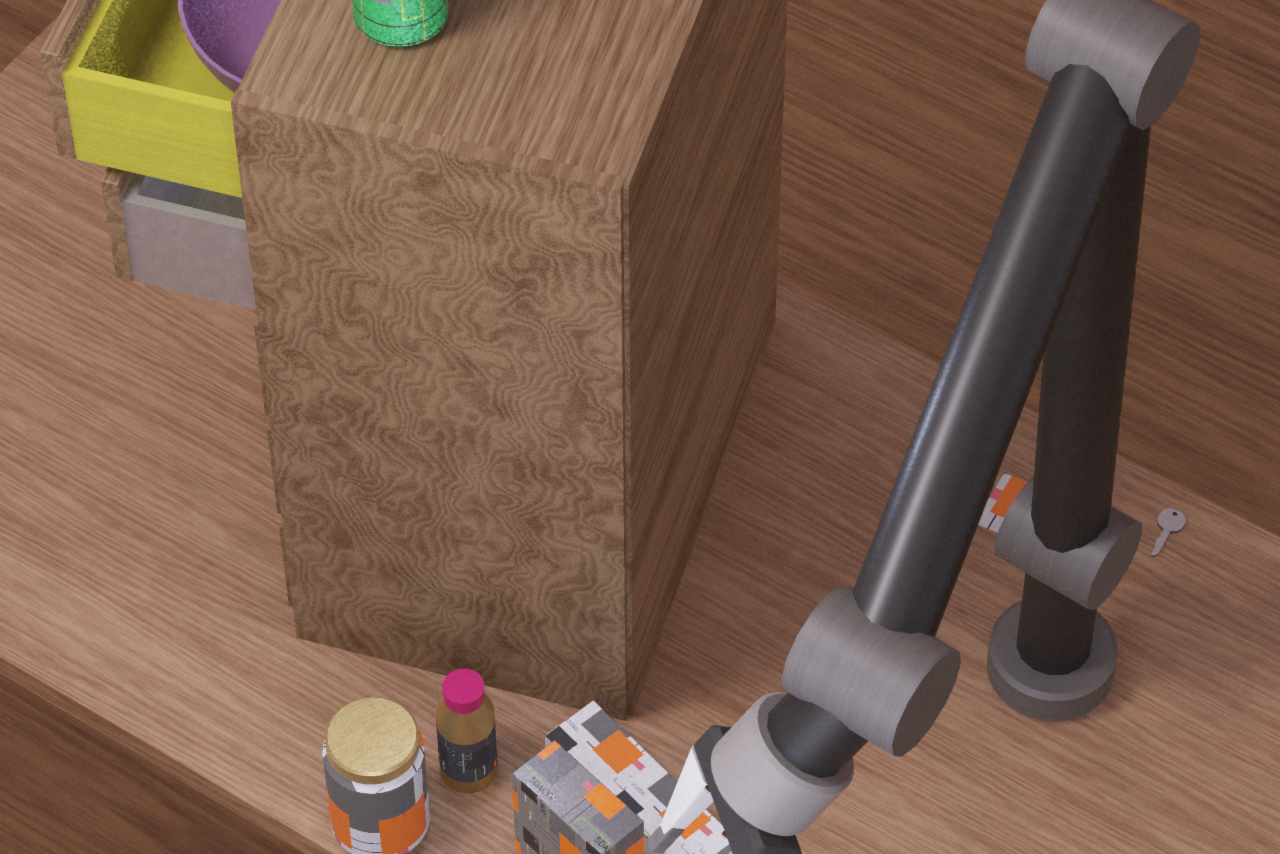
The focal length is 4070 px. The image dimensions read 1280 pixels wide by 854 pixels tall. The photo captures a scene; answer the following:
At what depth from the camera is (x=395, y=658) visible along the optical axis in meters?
3.04

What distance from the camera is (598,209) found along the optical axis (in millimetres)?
2552

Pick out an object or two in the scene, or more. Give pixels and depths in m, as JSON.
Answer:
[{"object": "bottle", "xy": [466, 733], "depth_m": 2.911}, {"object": "key", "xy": [1168, 527], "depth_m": 3.112}]

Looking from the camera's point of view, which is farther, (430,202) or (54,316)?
(54,316)

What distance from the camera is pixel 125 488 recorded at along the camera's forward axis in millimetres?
3141

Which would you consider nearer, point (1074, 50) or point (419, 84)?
point (1074, 50)

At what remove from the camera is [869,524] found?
3.12 metres

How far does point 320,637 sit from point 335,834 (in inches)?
6.89

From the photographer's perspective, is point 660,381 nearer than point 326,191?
No

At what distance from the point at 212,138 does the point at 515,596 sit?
18.00 inches

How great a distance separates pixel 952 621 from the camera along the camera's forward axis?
306.4 cm

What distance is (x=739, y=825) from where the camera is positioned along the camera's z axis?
8.036ft

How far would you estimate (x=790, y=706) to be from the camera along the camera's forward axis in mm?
2414

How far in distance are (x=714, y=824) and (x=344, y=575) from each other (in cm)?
32.6

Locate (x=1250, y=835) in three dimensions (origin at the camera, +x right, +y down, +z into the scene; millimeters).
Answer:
(442, 296, 2950)

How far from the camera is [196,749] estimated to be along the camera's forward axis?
299.7cm

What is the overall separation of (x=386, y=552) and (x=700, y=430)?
25.7 cm

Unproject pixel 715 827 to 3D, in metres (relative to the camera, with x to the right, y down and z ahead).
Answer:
(0.054, 0.286, 2.909)
